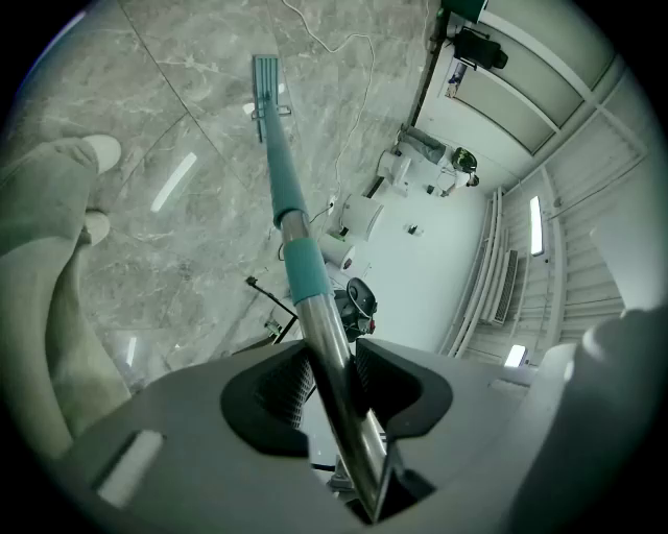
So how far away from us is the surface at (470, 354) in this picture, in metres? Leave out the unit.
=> 1.913
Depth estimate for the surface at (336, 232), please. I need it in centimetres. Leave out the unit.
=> 238.8
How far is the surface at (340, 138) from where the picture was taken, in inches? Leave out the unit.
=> 39.3
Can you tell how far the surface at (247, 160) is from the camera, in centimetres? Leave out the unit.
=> 53.5
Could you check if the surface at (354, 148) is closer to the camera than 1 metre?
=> no
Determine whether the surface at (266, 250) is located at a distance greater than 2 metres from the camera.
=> no
